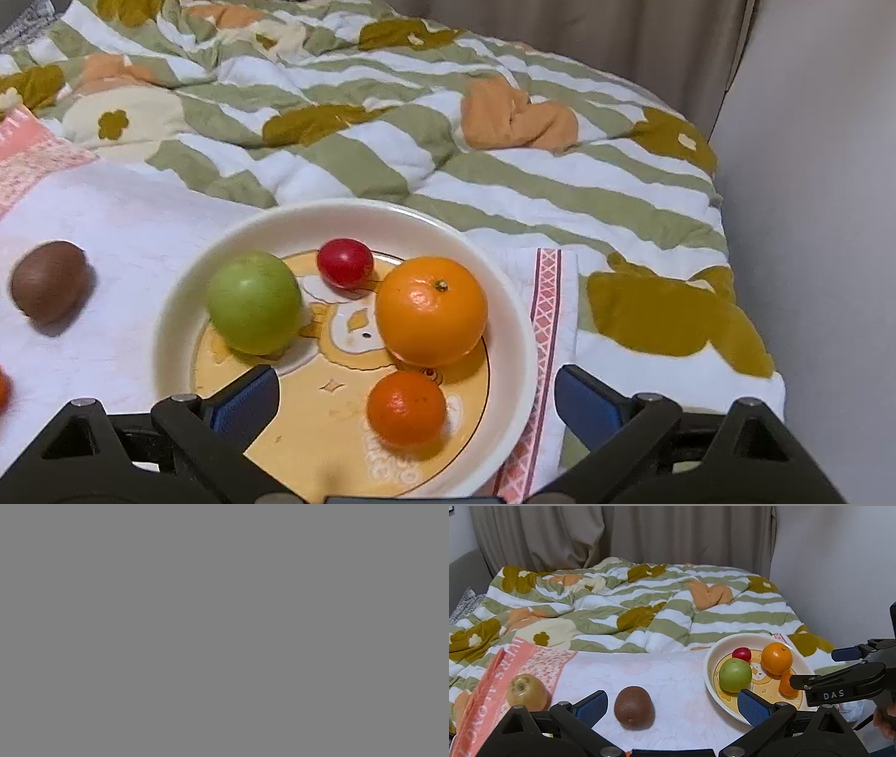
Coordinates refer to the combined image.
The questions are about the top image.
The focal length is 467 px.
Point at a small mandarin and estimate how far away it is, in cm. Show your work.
Pixel: (404, 408)
Opposite edges: (371, 426), (442, 392)
Size in pixels = √((442 − 371)² + (426 − 392)²) = 79 px
Actual size ≈ 3.6 cm
Distance from the camera = focal length × actual size / size in pixels = 467 × 3.6 / 79 = 21.3 cm
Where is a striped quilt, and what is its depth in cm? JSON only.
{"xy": [346, 128], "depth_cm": 68.5}
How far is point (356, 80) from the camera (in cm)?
83.0
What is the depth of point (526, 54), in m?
1.035
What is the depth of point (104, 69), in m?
0.785
